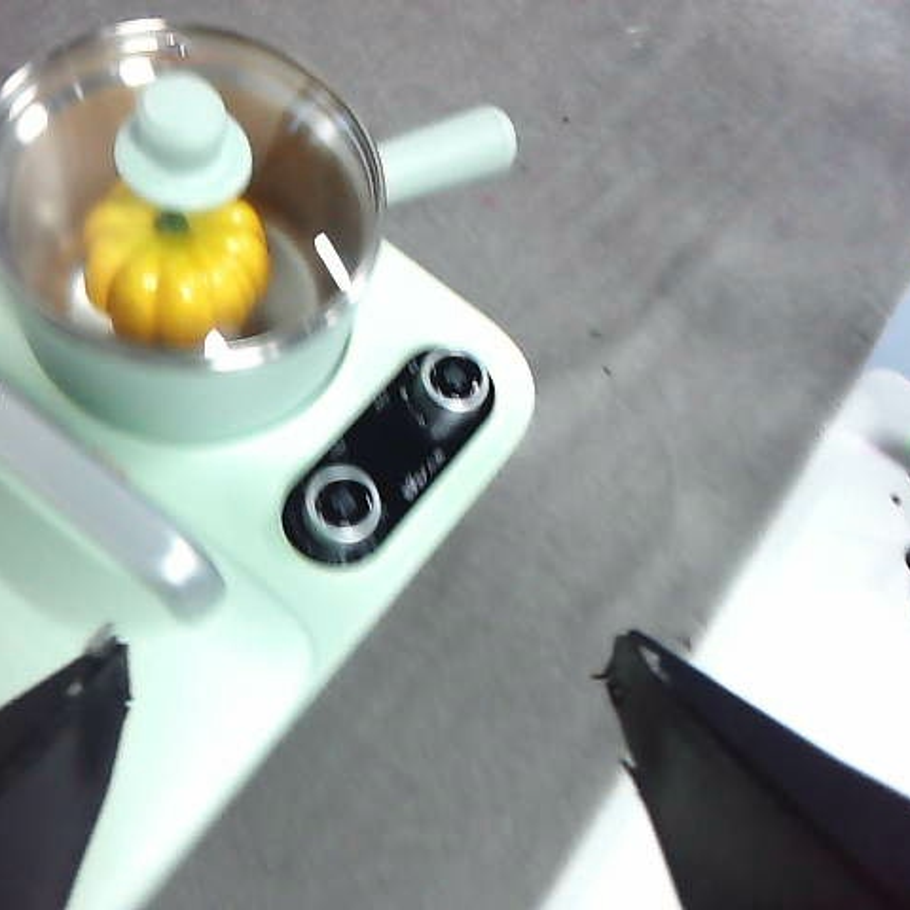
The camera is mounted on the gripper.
(1) From the fingertips, how far forward (along the gripper axis) is the pumpkin at (x=175, y=279)?
A. 12 cm
B. 26 cm
Solution: B
(2) Sideways adjustment for the pumpkin at (x=175, y=279)?
A. right 8 cm
B. left 8 cm
Solution: B
(3) To get the pumpkin at (x=175, y=279) straight ahead of the gripper, up or down in its camera view?
A. up
B. down
Solution: A
